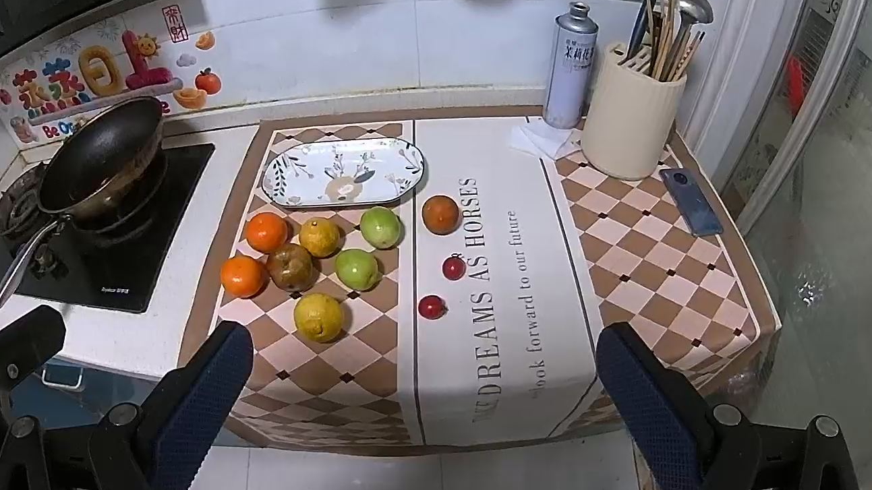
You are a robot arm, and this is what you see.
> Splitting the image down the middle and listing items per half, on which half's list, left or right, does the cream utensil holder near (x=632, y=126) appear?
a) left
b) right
b
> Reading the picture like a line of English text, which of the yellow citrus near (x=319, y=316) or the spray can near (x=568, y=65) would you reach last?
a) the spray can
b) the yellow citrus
a
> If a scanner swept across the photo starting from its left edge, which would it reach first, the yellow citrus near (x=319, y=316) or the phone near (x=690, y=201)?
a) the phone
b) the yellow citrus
b
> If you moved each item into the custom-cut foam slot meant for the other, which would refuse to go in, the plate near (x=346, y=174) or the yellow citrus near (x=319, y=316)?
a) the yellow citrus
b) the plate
b
